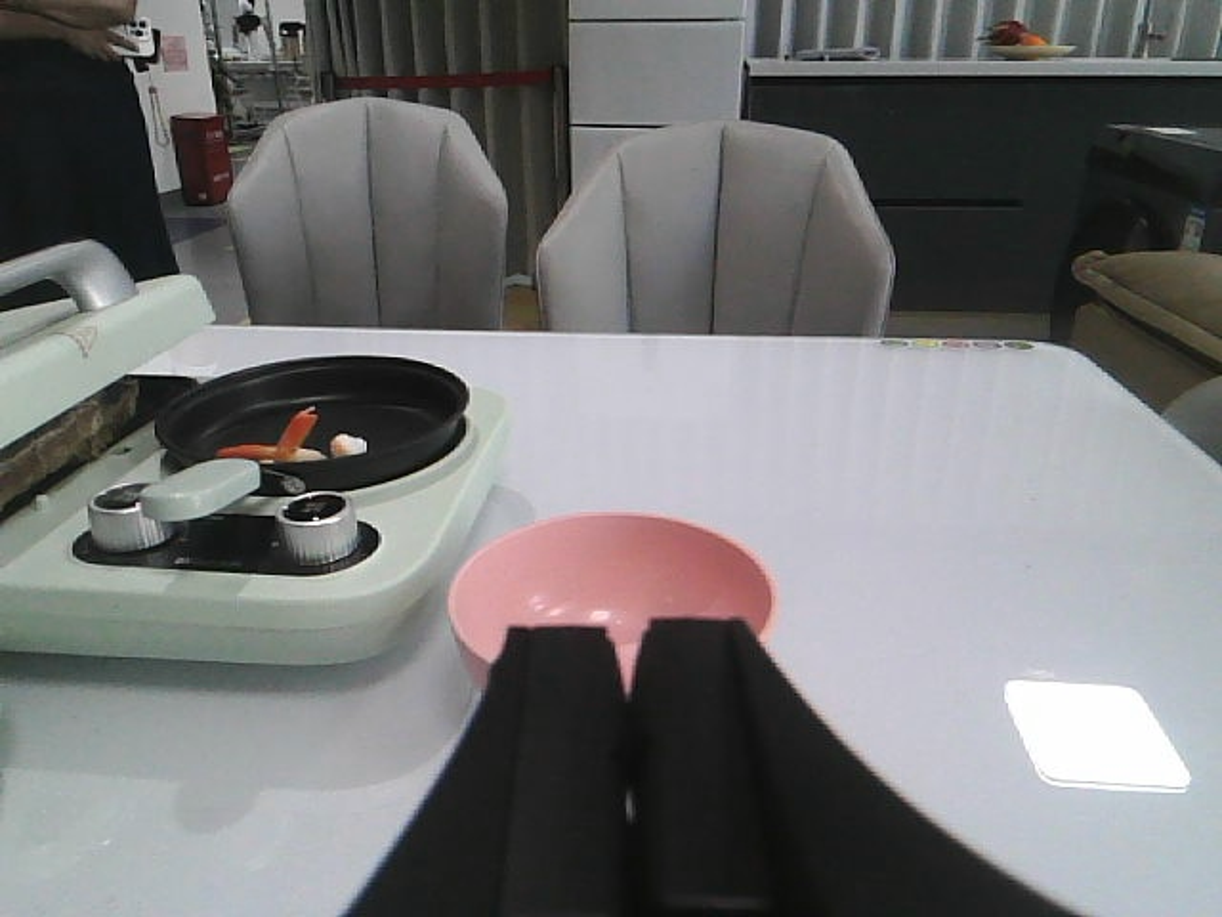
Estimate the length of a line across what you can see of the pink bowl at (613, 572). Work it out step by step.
True size ~ 13.0 cm
Edge pixels: (449, 601), (774, 597)
Apparent size = sqrt((774 - 449)**2 + (601 - 597)**2) = 325 px
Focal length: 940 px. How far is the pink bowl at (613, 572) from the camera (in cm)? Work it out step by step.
Distance from the camera = focal length * true size / apparent size = 940 * 13.0 / 325 = 37.6 cm
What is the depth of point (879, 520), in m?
0.559
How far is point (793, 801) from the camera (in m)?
0.075
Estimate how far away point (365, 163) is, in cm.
174.9
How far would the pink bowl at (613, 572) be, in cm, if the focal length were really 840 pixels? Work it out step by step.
Distance from the camera = focal length * true size / apparent size = 840 * 13.0 / 325 = 33.6 cm
